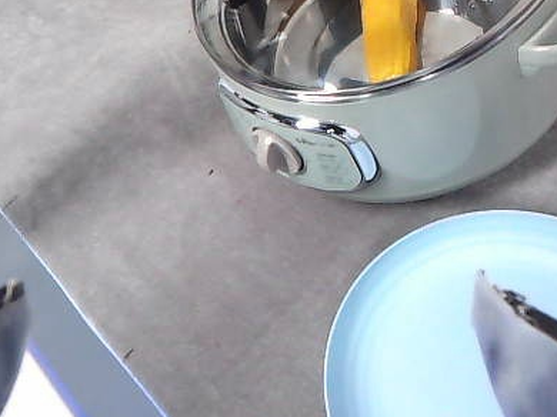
How far back from the lens is the spot at pixel x=433, y=392?
(1) 242 millimetres (2) 625 millimetres (3) 389 millimetres (4) 151 millimetres
(3)
Measure the straight-line distance from the spot at pixel x=459, y=70 to the spot at pixel x=319, y=56.
(1) 193 millimetres (2) 66 millimetres (3) 39 millimetres (4) 113 millimetres
(1)
distance from camera to the spot at pixel x=2, y=42?
(1) 85 millimetres (2) 745 millimetres (3) 175 millimetres (4) 361 millimetres
(2)
